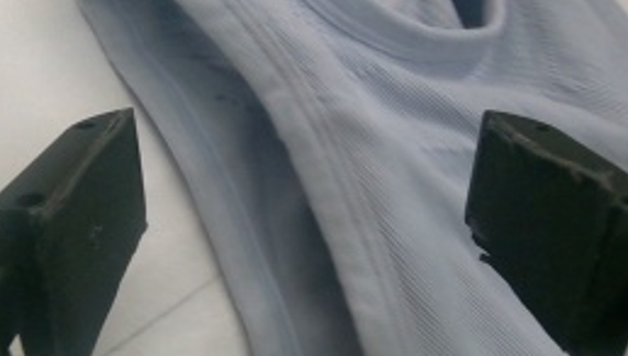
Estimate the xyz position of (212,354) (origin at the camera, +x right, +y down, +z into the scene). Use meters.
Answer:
(-0.027, 0.047, 0.137)

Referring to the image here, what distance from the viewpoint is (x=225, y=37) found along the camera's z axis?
5.76 inches

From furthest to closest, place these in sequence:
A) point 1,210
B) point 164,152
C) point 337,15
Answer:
point 337,15 → point 164,152 → point 1,210

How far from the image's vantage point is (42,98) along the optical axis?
0.150 metres

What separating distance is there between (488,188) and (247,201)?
2.96 inches

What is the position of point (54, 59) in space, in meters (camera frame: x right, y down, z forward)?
(-0.080, -0.036, 0.158)

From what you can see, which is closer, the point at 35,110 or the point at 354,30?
the point at 35,110

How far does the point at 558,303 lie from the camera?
9.1 centimetres

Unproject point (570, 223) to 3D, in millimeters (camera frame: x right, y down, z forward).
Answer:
(41, 7, 89)

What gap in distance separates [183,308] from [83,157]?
68 millimetres

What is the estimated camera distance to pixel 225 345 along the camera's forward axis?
140 mm

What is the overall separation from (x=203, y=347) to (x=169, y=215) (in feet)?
0.128

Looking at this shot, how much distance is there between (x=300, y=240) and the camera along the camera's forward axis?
6.25 inches

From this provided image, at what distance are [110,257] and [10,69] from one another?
91 mm

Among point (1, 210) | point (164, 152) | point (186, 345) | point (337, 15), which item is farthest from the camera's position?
point (337, 15)

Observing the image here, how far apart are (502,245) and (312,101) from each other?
0.063m

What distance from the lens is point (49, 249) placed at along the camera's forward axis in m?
0.071

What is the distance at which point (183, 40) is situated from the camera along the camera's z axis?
178 mm

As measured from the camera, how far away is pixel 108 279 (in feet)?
0.299

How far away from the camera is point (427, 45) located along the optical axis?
216 millimetres

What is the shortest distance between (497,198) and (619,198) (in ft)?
0.091

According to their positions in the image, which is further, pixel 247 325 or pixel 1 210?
pixel 247 325

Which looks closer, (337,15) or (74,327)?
(74,327)
